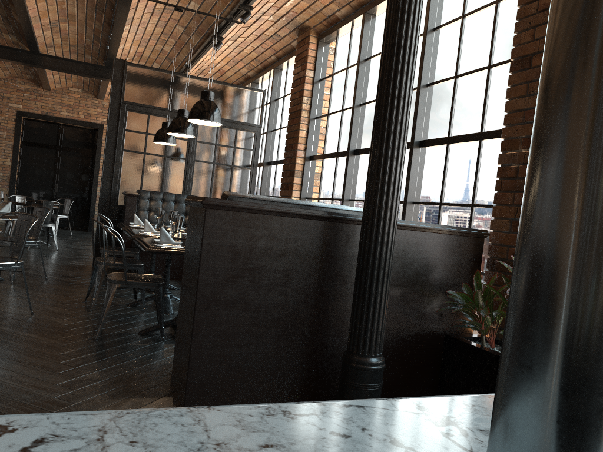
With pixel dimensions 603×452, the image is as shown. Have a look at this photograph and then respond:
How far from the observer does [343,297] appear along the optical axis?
10.4 ft

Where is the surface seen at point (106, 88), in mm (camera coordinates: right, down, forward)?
(-4490, -3172, 12047)

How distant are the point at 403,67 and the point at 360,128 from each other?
9.87 ft

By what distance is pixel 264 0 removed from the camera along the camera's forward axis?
20.4ft

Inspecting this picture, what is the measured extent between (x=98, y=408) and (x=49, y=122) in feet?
41.5

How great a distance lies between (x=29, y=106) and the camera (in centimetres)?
1302

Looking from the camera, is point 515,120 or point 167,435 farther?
point 515,120

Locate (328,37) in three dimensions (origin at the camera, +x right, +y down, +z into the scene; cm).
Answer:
(35, -244, 675)

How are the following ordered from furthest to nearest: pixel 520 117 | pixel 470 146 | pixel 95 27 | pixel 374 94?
pixel 95 27 > pixel 374 94 > pixel 470 146 > pixel 520 117

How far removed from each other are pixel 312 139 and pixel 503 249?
13.0 feet

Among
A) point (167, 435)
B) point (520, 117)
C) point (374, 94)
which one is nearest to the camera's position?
point (167, 435)

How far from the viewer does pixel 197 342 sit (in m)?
2.82

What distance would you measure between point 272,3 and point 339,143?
1.94 metres

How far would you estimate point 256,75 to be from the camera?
939 cm

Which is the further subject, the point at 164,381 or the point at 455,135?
the point at 455,135

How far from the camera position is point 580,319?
250mm

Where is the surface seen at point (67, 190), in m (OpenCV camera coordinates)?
(-6.19, -0.93, 13.82)

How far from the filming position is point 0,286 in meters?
5.52

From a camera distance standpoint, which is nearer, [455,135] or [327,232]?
[327,232]

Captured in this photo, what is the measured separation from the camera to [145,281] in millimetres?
4085

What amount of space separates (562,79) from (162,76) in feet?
27.3

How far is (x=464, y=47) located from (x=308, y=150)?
117 inches

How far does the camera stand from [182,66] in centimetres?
933
